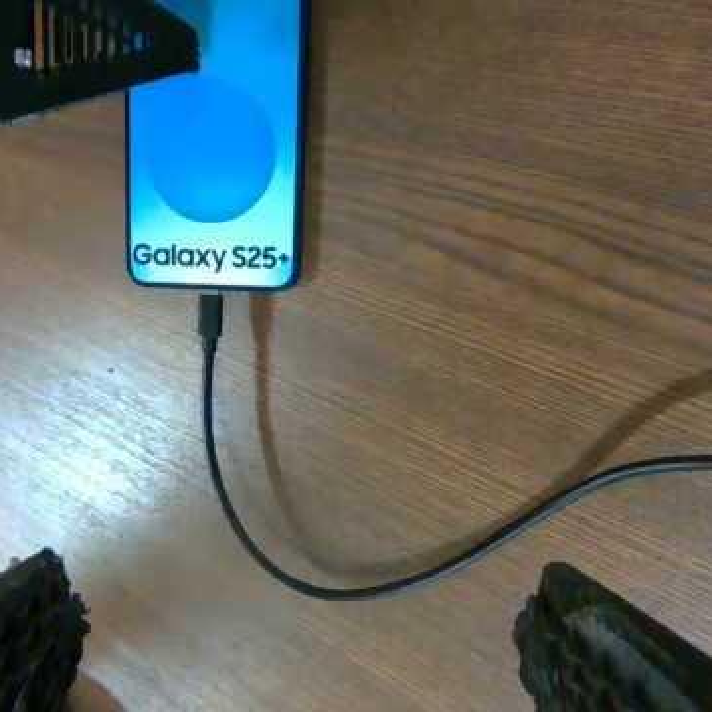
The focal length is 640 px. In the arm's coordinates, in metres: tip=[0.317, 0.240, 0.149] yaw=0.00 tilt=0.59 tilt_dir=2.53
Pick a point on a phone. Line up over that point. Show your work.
Phone: pixel (218, 117)
Spot straight below the gripper: (520, 412)
Error right in the image ≈ -0.123 m
Error up in the image ≈ 0.115 m
Image right, in the arm's axes = (cos(yaw), sin(yaw)) = (cos(0.00), sin(0.00)) = (1.000, 0.000)
Image up, in the arm's axes = (-sin(yaw), cos(yaw)) = (0.000, 1.000)
Move = error right × image right + error up × image up = -0.123 × (1.000, 0.000) + 0.115 × (0.000, 1.000) = (-0.123, 0.115) m
Target = tip + move = (0.317, 0.240) + (-0.123, 0.115) = (0.194, 0.355) m
Length of the move = √((-0.123)² + 0.115²) = 0.168 m
Lined up to begin with (within 0.02 m)? 0.168 ≥ 0.02, so no
